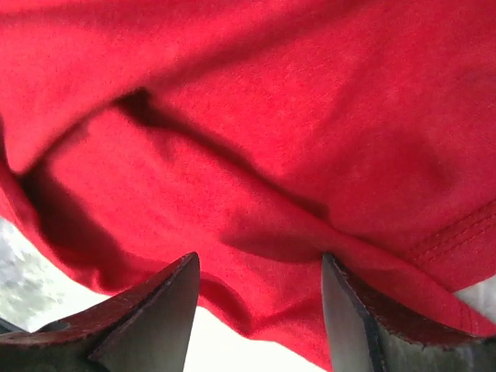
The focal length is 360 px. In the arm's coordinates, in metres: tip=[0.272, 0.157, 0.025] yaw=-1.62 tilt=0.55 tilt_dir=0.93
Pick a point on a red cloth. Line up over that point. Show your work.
Red cloth: pixel (261, 135)
Spot straight below the gripper: (266, 254)
Error right in the image ≈ -0.003 m
Error up in the image ≈ 0.050 m
Image right, in the arm's axes = (cos(yaw), sin(yaw)) = (cos(-1.62), sin(-1.62)) = (-0.049, -0.999)
Image up, in the arm's axes = (-sin(yaw), cos(yaw)) = (0.999, -0.049)
Move = error right × image right + error up × image up = -0.003 × (-0.049, -0.999) + 0.050 × (0.999, -0.049) = (0.050, 0.001) m
New position = tip + move = (0.272, 0.157) + (0.050, 0.001) = (0.322, 0.158) m
Distance to move = √(0.050² + 0.001²) = 0.050 m
Already lined up (within 0.02 m)? 0.050 ≥ 0.02, so no
